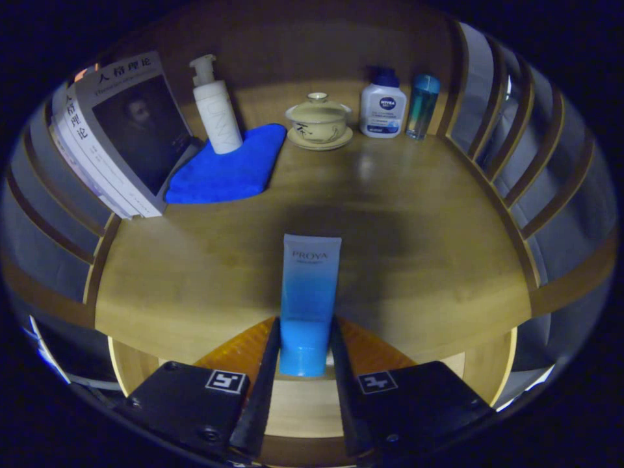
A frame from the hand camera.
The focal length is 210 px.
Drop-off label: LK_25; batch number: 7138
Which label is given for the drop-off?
LK_25
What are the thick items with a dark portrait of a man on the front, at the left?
Books
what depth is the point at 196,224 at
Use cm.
19.7 cm
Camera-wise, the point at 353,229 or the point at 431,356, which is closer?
The point at 431,356
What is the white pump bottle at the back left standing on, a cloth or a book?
Cloth
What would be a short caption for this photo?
Gripper at a wooden surface
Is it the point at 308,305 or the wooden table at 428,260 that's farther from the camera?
The wooden table
